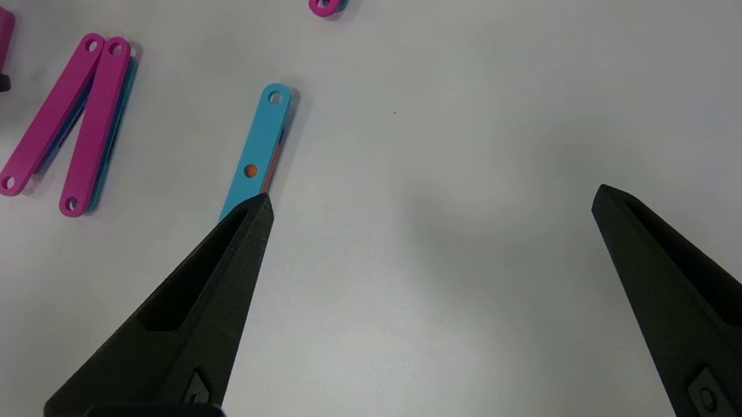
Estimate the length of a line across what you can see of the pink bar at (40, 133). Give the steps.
Real size ≈ 12.8 cm
Opposite edges: (4, 194), (100, 37)
Apparent size = √((100 − 4)² + (194 − 37)²) = 184 px
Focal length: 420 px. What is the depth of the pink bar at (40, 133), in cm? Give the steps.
Distance from the camera = focal length × real size / apparent size = 420 × 12.8 / 184 = 29.2 cm
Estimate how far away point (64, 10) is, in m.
0.32
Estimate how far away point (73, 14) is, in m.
0.32
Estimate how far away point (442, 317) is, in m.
0.25
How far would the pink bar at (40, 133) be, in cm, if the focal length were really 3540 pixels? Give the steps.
Distance from the camera = focal length × real size / apparent size = 3540 × 12.8 / 184 = 246.3 cm
